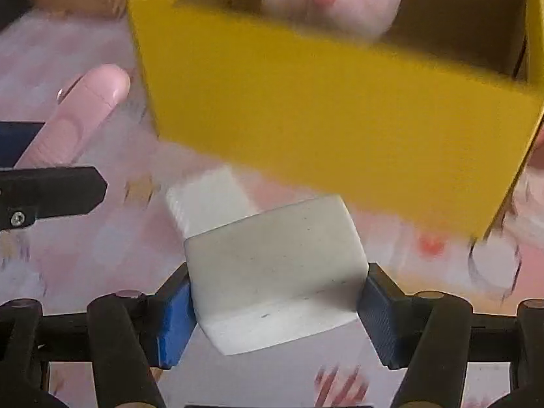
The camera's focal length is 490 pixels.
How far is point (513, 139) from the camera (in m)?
0.221
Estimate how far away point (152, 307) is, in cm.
10.0
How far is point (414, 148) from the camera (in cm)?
25.3
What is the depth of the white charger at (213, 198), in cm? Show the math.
Actual size ≈ 4.5 cm
Opposite edges: (170, 215), (243, 188)
Apparent size = √((243 − 170)² + (215 − 188)²) = 78 px
Depth = focal length × actual size ÷ apparent size = 490 × 4.5 ÷ 78 = 28.3 cm
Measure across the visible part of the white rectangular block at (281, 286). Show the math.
Actual size ≈ 3.7 cm
Opposite edges: (260, 213), (296, 338)
Apparent size = √((296 − 260)² + (338 − 213)²) = 130 px
